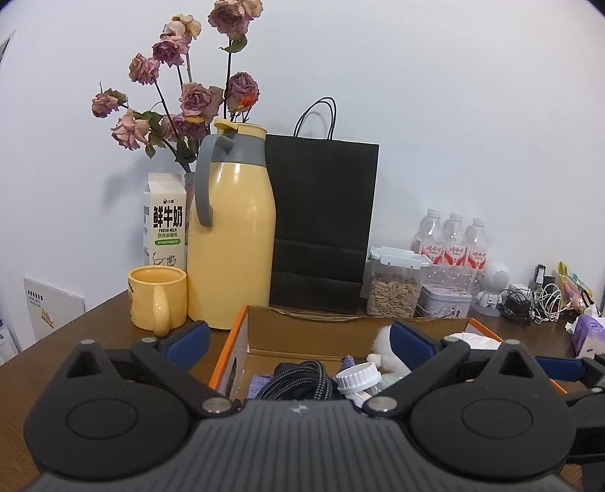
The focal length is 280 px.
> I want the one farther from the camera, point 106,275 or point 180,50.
point 106,275
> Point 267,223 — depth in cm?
43.1 cm
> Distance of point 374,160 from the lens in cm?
48.7 cm
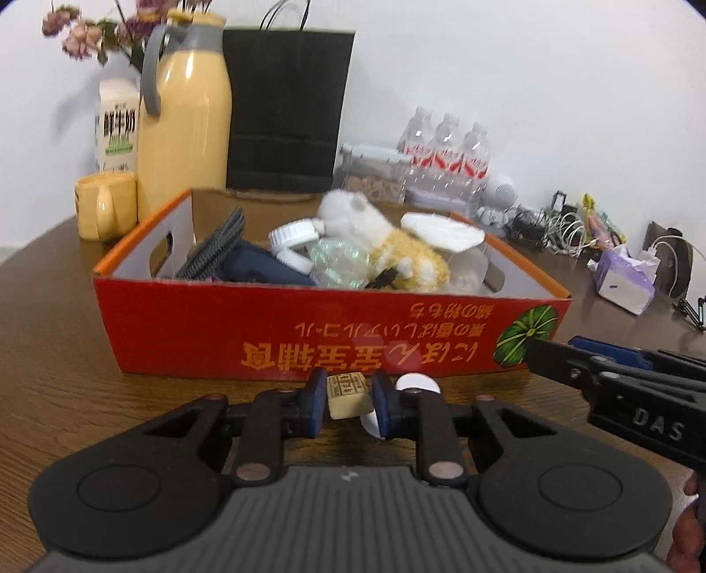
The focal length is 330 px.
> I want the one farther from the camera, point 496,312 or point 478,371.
point 478,371
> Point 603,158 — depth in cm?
65.3 cm
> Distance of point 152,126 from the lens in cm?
33.0 cm
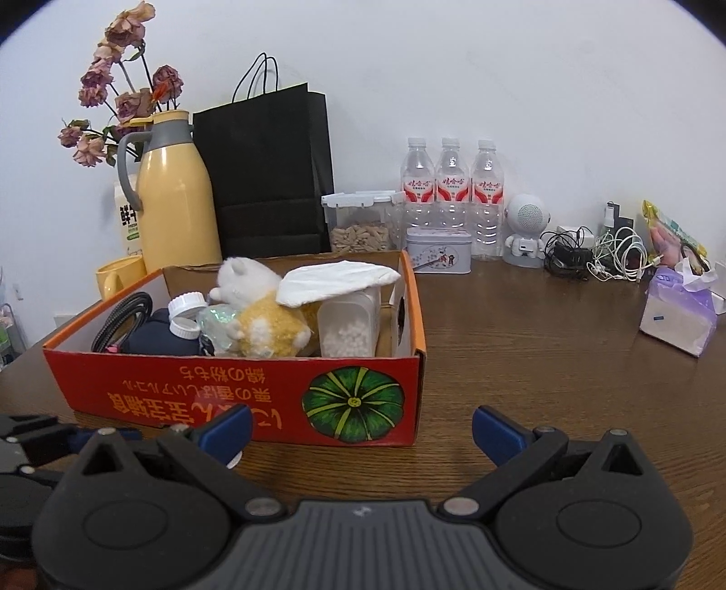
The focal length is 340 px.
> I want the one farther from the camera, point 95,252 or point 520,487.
point 95,252
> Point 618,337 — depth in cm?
31.3 cm
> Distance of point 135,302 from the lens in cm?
26.1 cm
